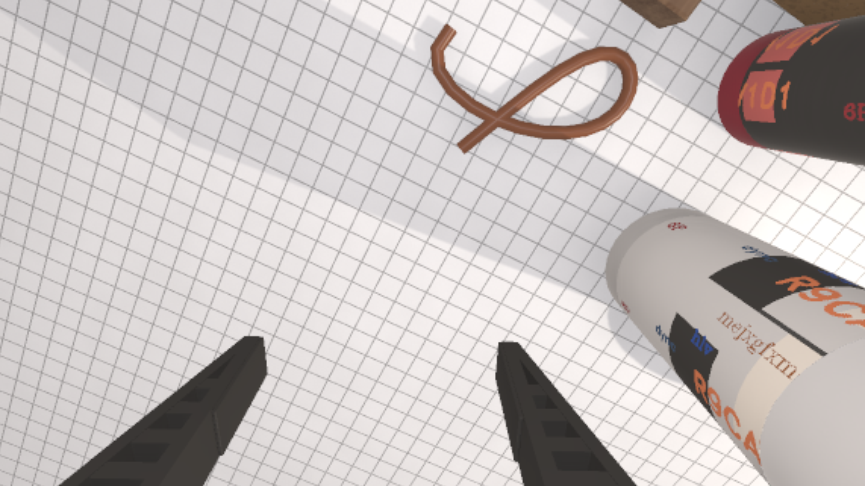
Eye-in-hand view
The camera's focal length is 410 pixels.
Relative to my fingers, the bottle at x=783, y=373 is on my right.
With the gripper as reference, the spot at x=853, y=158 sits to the right.
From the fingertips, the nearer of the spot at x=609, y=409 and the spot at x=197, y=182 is the spot at x=197, y=182.
